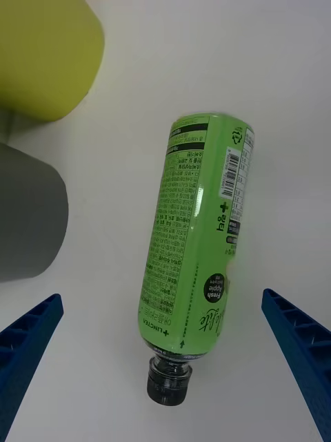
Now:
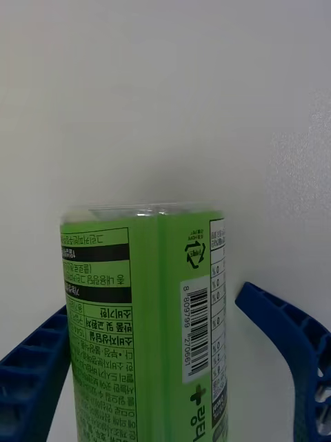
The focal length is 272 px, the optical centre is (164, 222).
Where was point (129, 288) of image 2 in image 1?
[204, 142]
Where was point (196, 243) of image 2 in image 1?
[238, 133]
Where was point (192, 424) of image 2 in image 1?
[218, 220]
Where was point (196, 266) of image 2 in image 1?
[236, 143]
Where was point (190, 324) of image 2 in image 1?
[227, 168]
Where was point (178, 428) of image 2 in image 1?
[211, 217]
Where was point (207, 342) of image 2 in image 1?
[233, 184]
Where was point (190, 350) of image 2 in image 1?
[225, 181]
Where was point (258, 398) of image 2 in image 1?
[256, 265]
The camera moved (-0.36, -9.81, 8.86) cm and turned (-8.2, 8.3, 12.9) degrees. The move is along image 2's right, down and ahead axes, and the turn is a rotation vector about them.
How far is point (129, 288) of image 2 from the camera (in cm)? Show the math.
In image 1: (204, 142)
Lens distortion: small
Without the rotation = (204, 142) rotated by (8.2, -8.3, -12.9) degrees = (141, 96)
Shift in y = 96 - 288 = -192 px
Pixels from centre = 96 - 222 = -126 px
Depth = (focal length * move down - pixels from centre * move ahead) / shift = (272 * (-9.81) - (-126) * 8.86) / (-192) = (-2668.32 - (-1116.36)) / (-192) = -1551.96 / (-192) = 8.1 cm
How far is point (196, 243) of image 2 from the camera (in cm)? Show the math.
In image 1: (238, 133)
Lens distortion: small
Without the rotation = (238, 133) rotated by (8.2, -8.3, -12.9) degrees = (174, 80)
Shift in y = 80 - 243 = -163 px
Pixels from centre = 80 - 222 = -142 px
Depth = (focal length * move down - pixels from centre * move ahead) / shift = (272 * (-9.81) - (-142) * 8.86) / (-163) = (-2668.32 - (-1258.12)) / (-163) = -1410.2 / (-163) = 8.7 cm
